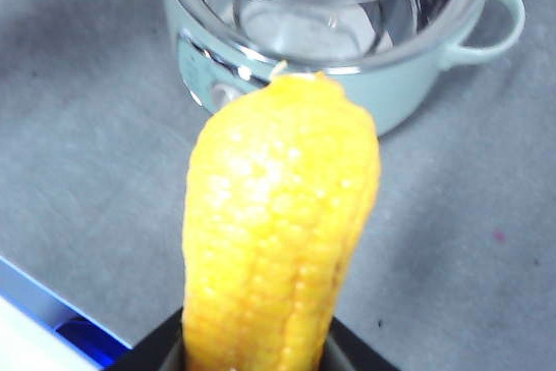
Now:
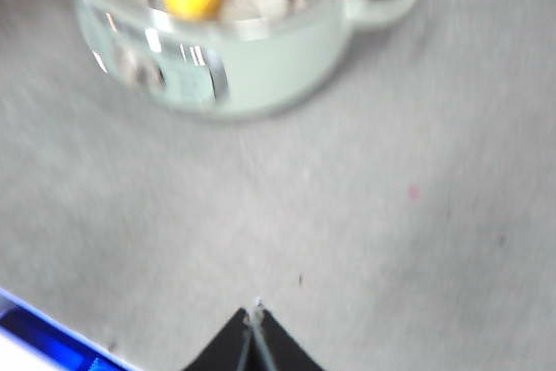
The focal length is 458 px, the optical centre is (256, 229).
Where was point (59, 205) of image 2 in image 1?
[145, 234]
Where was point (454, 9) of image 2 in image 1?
[543, 49]
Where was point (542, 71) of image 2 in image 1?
out of view
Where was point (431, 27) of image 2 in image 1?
[519, 66]
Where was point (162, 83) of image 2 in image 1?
hidden
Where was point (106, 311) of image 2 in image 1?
hidden
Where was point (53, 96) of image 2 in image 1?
[142, 126]
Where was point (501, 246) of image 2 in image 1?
out of view
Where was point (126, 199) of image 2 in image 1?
hidden
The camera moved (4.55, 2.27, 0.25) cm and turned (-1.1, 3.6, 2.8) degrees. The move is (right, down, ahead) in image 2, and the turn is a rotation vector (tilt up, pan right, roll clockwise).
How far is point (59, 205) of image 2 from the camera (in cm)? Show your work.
Same point in image 1: (145, 234)
Lens distortion: small
Without the rotation = (145, 234) rotated by (1.1, -3.6, -2.8) degrees = (114, 231)
Shift in x = 114 - 59 = 55 px
Pixels from centre = 114 - 256 = -142 px
Depth = (focal length * move right - pixels from centre * move ahead) / shift = (458 * 4.55 - (-142) * 0.25) / 55 = (2083.9 - (-35.5)) / 55 = 2119.4 / 55 = 38.5 cm
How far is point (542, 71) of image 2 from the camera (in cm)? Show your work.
Same point in image 1: out of view, so can't triangulate
Depth by eye ~ 45.8 cm
